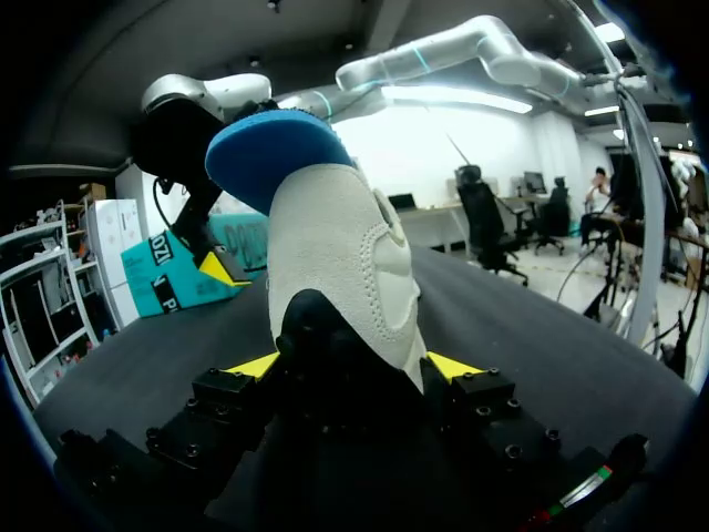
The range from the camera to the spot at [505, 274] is 80 inches.
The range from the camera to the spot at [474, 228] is 72 inches.
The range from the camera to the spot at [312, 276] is 4 inches.
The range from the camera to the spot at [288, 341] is 3 inches.
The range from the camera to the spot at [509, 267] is 75 inches.
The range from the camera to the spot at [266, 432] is 4 inches.
